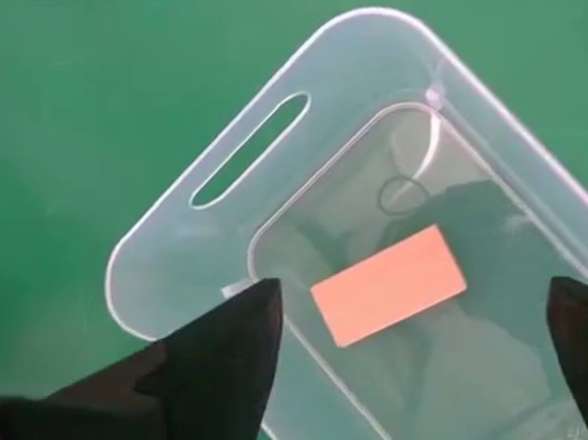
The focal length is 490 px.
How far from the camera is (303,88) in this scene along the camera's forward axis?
0.163 metres

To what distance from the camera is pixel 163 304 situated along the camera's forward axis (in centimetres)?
19.1

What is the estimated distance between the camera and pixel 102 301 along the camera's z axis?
276 mm

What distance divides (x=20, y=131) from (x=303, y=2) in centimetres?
17.3

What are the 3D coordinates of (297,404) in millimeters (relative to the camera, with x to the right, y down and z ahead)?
(2, 81, 219)

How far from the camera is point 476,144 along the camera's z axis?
0.666 ft

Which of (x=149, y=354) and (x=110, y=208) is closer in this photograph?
(x=149, y=354)

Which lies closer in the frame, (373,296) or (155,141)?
(373,296)

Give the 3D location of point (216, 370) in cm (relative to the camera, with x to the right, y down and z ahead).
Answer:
(-1.1, 2.2, 7.4)

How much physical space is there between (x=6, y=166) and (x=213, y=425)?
0.272m

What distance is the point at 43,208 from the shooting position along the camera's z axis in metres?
0.287

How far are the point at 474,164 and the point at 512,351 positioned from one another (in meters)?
0.083

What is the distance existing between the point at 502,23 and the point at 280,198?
4.96 inches

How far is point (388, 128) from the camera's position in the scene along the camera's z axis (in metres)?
0.217

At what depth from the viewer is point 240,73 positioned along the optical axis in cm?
24.2

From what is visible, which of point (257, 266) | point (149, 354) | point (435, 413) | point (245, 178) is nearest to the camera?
point (149, 354)

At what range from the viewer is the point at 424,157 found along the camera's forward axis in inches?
8.33
